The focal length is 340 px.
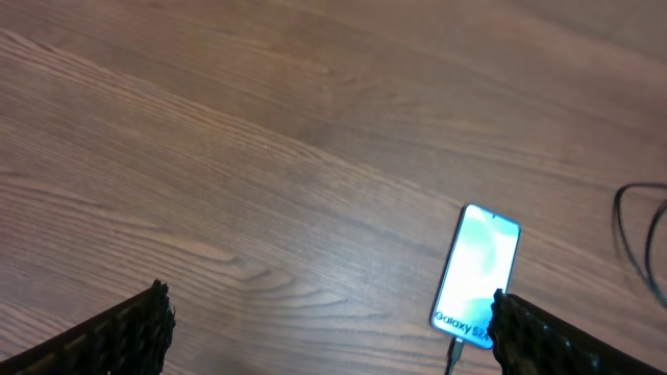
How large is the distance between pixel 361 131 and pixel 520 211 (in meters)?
0.233

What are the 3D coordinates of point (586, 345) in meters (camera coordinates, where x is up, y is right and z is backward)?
(-0.030, 0.049, -0.065)

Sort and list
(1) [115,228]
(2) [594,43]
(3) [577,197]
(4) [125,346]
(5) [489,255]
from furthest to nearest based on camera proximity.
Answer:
1. (2) [594,43]
2. (3) [577,197]
3. (5) [489,255]
4. (1) [115,228]
5. (4) [125,346]

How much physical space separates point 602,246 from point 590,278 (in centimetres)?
5.0

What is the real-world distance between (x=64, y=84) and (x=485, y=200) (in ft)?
1.844

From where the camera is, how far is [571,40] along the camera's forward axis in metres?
0.548

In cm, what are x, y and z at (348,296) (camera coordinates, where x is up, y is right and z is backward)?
(-12.3, 1.6, -38.4)

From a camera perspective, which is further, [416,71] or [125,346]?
[416,71]

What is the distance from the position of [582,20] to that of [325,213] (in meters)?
0.551

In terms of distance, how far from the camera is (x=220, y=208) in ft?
1.311

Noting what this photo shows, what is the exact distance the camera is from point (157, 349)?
0.089 metres

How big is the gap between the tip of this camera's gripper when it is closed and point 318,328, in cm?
30.0

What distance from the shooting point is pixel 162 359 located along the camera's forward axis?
0.090 meters

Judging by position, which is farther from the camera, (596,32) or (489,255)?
(596,32)

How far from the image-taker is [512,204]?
0.442 m

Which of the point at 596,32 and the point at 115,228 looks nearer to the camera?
the point at 115,228

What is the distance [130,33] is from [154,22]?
0.036m

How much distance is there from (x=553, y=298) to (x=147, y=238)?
485 millimetres

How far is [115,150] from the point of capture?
409 millimetres

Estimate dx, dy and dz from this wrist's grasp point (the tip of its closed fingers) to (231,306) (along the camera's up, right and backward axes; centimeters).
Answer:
(-9.6, -11.1, -27.2)

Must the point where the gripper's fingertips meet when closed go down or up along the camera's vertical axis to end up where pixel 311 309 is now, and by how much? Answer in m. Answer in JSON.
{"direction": "down", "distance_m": 0.102}

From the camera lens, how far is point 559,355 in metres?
0.070

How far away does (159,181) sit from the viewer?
1.320ft

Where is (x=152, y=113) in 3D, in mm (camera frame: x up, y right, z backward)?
(96, -232, -429)

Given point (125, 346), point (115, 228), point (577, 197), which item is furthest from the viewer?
point (577, 197)

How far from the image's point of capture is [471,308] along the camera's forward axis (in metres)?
0.386

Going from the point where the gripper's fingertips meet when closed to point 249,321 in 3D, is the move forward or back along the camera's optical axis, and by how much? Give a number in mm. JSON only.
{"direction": "forward", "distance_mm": 270}
